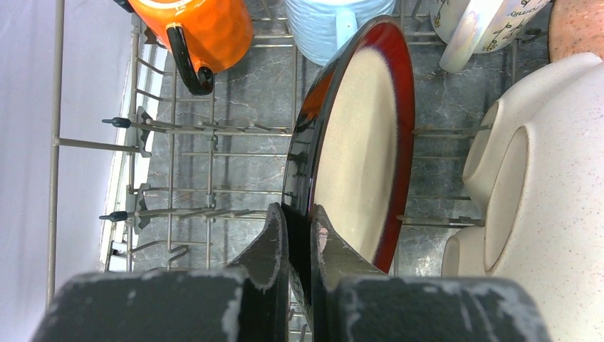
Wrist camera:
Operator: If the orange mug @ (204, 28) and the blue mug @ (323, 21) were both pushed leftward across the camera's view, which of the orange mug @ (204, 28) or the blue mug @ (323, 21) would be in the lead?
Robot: the orange mug
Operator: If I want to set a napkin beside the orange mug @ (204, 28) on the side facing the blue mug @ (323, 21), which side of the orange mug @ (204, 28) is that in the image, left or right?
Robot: right
